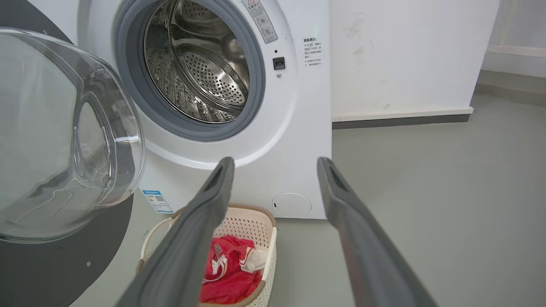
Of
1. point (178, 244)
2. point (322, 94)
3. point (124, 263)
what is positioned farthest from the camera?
point (124, 263)

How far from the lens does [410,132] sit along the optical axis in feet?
3.213

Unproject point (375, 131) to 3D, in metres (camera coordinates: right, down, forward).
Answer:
(0.512, -0.100, 1.032)

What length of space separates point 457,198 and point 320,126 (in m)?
0.560

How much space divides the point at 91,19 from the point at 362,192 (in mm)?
875

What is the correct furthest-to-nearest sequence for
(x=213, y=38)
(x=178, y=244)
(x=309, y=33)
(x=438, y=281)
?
(x=213, y=38), (x=438, y=281), (x=309, y=33), (x=178, y=244)

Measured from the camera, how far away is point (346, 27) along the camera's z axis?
85.0 centimetres

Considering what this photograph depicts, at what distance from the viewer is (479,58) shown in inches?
32.49

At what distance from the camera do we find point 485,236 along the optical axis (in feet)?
1.758

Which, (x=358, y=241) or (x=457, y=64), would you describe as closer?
(x=358, y=241)

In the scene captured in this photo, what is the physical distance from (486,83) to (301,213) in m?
1.386

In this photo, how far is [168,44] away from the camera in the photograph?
772 millimetres

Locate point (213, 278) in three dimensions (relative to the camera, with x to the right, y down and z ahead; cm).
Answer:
(-13.5, 29.3, 48.2)

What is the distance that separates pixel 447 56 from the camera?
84.2 centimetres

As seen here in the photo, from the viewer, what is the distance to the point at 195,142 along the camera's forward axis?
563mm

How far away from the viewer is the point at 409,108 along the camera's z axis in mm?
981

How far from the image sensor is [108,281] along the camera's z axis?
60.6cm

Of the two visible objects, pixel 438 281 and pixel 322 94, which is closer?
pixel 322 94

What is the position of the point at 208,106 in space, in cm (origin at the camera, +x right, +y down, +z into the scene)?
(-24.9, -17.8, 83.2)

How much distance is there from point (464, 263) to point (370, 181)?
34.2cm

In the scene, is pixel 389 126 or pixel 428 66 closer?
pixel 428 66

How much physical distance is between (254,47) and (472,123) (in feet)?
3.665

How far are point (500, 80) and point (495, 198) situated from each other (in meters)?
0.998
